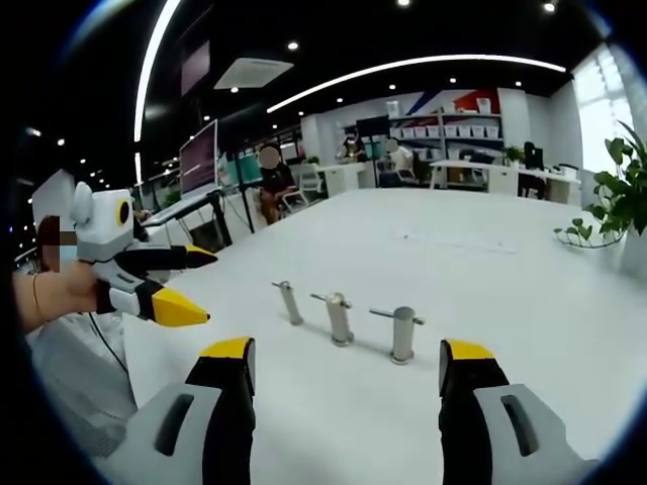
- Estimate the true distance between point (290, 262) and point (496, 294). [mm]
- Around 387 mm.
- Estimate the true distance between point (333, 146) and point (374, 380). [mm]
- Around 6186 mm.
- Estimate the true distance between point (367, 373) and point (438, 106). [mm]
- Around 5866 mm.
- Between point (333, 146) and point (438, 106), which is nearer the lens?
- Point (438, 106).
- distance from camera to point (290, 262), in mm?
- Around 442 mm.
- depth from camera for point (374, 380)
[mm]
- Around 177 mm.
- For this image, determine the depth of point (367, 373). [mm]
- Around 186 mm.
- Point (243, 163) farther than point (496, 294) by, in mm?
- Around 1405 mm.
